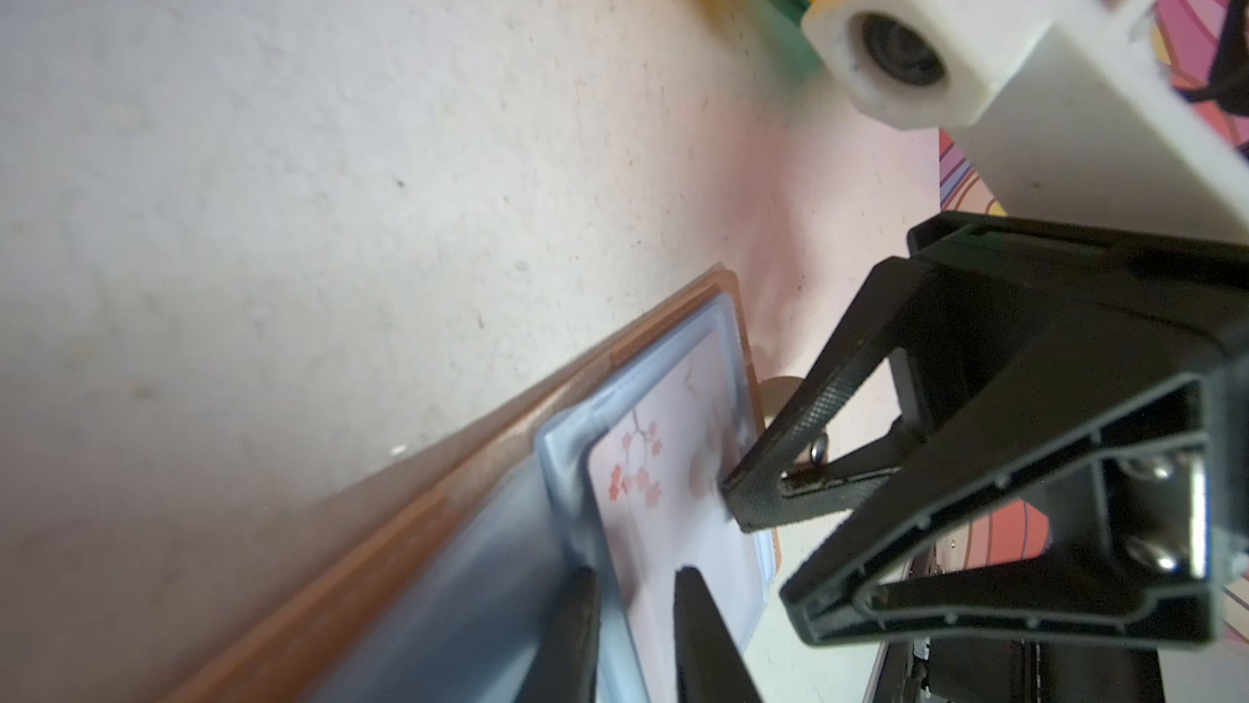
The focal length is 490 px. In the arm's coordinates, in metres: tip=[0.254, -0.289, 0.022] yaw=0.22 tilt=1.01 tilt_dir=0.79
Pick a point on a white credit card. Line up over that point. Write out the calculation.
White credit card: at (658, 496)
Where the gripper would land: (592, 580)
Error right in the image ≈ 0.021 m
Error up in the image ≈ 0.012 m
Image right, in the arm's axes = (cos(yaw), sin(yaw)) = (cos(0.22), sin(0.22)) = (0.976, 0.218)
Image up, in the arm's axes = (-sin(yaw), cos(yaw)) = (-0.218, 0.976)
Move = error right × image right + error up × image up = 0.021 × (0.976, 0.218) + 0.012 × (-0.218, 0.976) = (0.018, 0.016) m
New position = tip + move = (0.254, -0.289) + (0.018, 0.016) = (0.272, -0.273) m
Length of the move = √(0.018² + 0.016²) = 0.024 m
Lined up before the move (within 0.02 m)? 0.024 ≥ 0.02, so no
